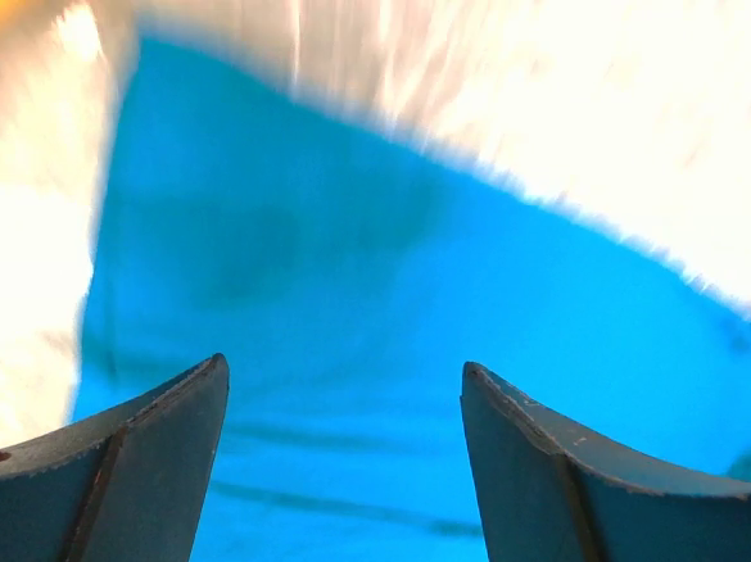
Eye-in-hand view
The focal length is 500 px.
Query: What forward distance along the gripper's axis separates the fingertips from the teal cloth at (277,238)?
[A] 0.9 in
[B] 2.5 in
[C] 1.5 in
[D] 4.1 in
Result: [B] 2.5 in
Query: Tell me whether the teal cloth sits left of the fingers.
[A] No
[B] Yes
Result: [B] Yes
